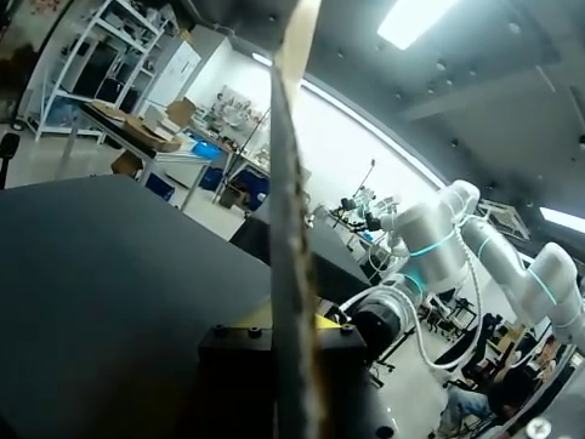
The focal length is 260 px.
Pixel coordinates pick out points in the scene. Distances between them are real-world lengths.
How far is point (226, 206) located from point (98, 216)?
330.7 centimetres

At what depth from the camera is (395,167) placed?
4.870 metres

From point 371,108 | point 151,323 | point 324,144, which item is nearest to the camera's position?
point 151,323

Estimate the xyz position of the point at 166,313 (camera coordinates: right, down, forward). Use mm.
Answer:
(-193, 147, 342)

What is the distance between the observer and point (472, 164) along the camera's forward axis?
165.74 inches

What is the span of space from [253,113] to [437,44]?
3388 mm

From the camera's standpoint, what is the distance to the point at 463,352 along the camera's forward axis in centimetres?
214.9

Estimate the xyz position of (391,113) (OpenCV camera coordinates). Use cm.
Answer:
(183.2, -193.3, 415.5)

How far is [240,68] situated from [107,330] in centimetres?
512.8

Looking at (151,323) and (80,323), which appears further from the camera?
(151,323)

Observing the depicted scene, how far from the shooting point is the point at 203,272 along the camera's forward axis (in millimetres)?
513

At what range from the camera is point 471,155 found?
156.09 inches

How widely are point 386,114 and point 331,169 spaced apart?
58.29 inches

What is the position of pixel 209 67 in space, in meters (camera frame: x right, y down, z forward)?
(-1.455, -2.707, 3.780)

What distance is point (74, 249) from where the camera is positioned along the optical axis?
30.1cm

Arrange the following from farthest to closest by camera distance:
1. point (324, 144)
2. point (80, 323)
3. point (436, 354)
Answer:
1. point (324, 144)
2. point (436, 354)
3. point (80, 323)

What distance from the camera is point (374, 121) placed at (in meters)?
4.162

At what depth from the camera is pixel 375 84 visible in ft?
13.158

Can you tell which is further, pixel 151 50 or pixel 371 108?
pixel 371 108

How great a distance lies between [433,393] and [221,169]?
14.291ft

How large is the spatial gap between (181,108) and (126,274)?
1.312m

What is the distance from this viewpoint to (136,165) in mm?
1685
